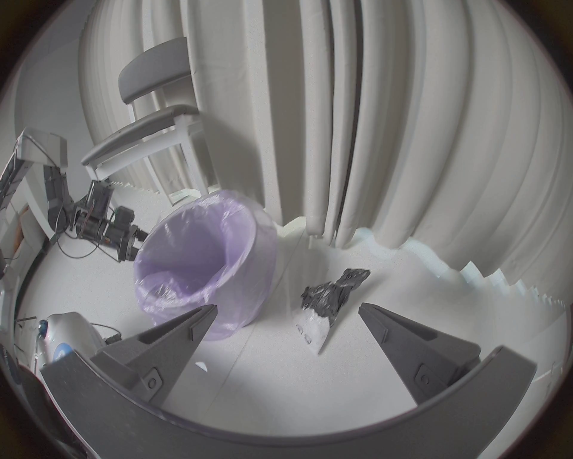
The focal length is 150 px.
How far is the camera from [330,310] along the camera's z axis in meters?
0.237

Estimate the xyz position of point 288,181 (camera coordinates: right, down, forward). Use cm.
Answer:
(0.5, -14.5, 45.3)

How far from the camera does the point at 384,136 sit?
0.278 m

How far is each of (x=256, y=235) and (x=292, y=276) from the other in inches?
9.64

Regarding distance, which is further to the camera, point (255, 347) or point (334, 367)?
point (255, 347)

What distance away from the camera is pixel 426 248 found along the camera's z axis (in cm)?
43.6

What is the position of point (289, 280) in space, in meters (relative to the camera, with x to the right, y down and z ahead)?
(0.009, 0.141, 0.427)

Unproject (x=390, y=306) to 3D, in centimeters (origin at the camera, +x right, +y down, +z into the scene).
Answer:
(27.9, 20.4, 34.0)

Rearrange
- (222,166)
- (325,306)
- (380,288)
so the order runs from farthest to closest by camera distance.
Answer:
(222,166) → (380,288) → (325,306)

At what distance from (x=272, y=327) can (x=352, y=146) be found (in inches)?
17.67

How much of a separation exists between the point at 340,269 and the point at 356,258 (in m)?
0.073

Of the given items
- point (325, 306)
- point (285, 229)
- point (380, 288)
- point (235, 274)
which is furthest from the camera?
point (285, 229)

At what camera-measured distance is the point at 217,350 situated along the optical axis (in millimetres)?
291

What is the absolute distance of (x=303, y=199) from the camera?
0.531 m

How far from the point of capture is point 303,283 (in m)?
0.418

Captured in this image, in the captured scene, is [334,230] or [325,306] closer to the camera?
[325,306]

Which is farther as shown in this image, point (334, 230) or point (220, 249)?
point (334, 230)

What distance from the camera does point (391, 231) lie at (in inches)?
16.34

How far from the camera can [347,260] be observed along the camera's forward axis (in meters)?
0.460

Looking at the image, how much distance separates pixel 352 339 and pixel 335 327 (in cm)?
4.8

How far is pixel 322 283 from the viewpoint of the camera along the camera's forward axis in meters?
0.412

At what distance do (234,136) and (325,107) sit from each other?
0.997 feet

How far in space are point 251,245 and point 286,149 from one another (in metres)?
0.299
